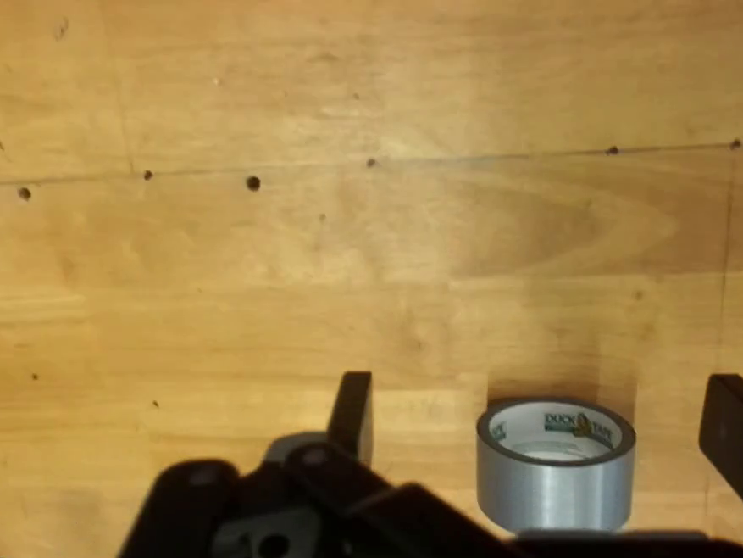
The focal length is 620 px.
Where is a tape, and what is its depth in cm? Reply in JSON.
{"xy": [553, 442], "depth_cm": 39.3}
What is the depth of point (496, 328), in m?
0.41
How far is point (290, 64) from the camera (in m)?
0.37
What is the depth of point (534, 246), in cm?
38.7
